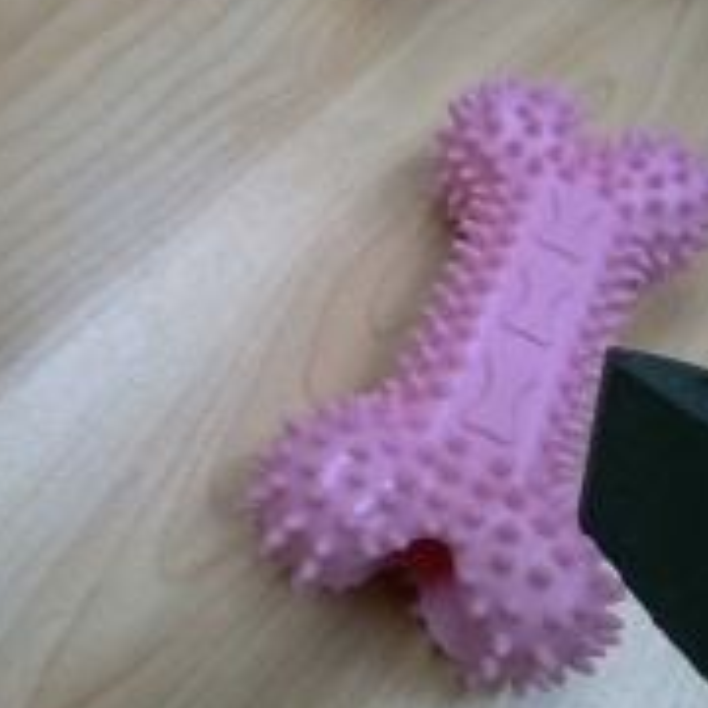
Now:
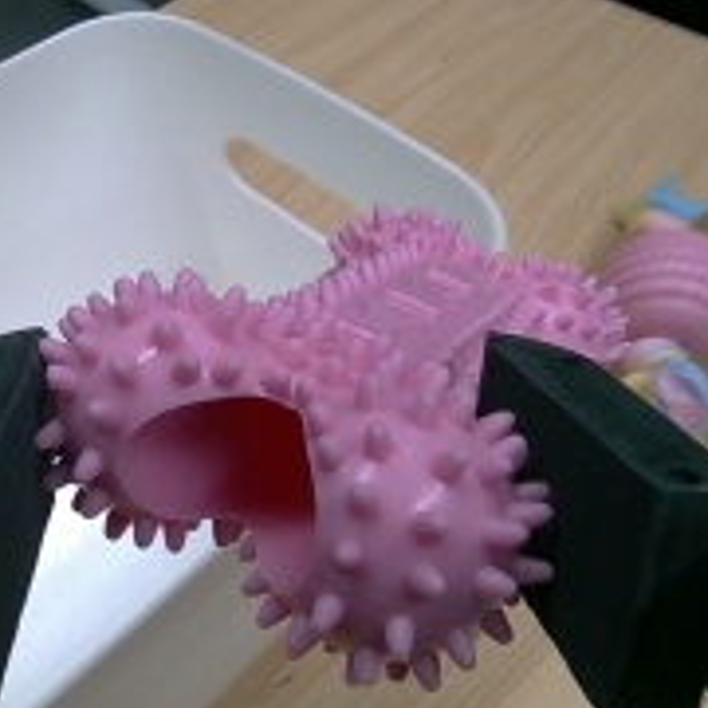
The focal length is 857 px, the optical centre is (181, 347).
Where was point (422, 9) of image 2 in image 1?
out of view
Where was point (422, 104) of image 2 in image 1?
out of view
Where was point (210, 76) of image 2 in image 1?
out of view
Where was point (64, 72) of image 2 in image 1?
out of view
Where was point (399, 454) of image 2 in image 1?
moved
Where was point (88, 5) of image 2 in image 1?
out of view
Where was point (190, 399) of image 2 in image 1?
moved
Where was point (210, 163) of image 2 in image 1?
out of view
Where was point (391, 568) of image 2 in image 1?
moved
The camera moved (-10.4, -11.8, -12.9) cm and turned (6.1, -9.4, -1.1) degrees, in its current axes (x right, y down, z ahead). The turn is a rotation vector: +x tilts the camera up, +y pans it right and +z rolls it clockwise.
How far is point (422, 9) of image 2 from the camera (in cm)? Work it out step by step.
Same point in image 1: out of view, so can't triangulate
Depth by eye ≈ 55.1 cm
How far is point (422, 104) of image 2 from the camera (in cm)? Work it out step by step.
Same point in image 1: out of view, so can't triangulate
Depth by eye ≈ 49.6 cm
